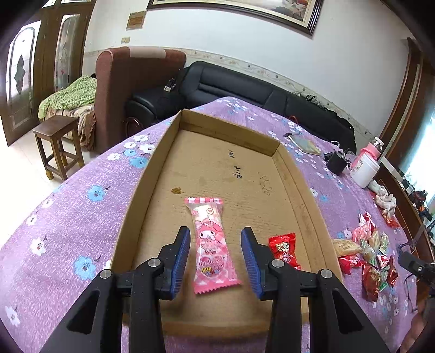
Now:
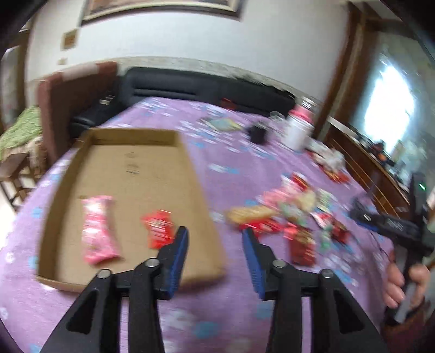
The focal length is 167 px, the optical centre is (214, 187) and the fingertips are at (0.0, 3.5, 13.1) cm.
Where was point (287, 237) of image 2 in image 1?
[363, 272]
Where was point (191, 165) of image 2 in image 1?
[306, 186]
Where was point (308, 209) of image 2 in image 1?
[375, 249]
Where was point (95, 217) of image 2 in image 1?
[208, 226]
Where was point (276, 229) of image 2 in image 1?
[359, 264]
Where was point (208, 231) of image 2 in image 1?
[334, 264]
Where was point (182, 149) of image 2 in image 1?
[286, 163]
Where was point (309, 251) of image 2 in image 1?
[377, 288]
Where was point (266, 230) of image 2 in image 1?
[353, 264]
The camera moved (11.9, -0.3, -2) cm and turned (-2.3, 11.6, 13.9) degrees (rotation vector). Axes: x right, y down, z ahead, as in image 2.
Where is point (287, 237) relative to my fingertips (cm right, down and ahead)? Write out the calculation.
Match in image 1: (363, 272)
Lens distortion: too large to triangulate
Depth by eye ≈ 23.7 cm
Right of the camera ≈ 11.4 cm
Down from the camera ≈ 7.9 cm
Offset = (right, down, depth) - fingertips = (11.4, 7.9, 23.7) - (0.0, 3.5, 13.1) = (11.4, 4.4, 10.6) cm
Would the fingertips close on that exact spot? no
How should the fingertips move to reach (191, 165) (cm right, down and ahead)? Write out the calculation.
Match in image 1: (306, 186)
Lens distortion: too large to triangulate
Depth by eye ≈ 26.2 cm
Right of the camera = (x - centre x) * depth / focal length = (191 - 214) * 26.2 / 167 = -3.6 cm
Down from the camera = (y - centre y) * depth / focal length = (165 - 187) * 26.2 / 167 = -3.5 cm
Offset = (right, down, depth) - fingertips = (-3.6, -3.5, 26.2) - (0.0, 3.5, 13.1) = (-3.6, -7.0, 13.1) cm
Would the fingertips close on that exact spot? no
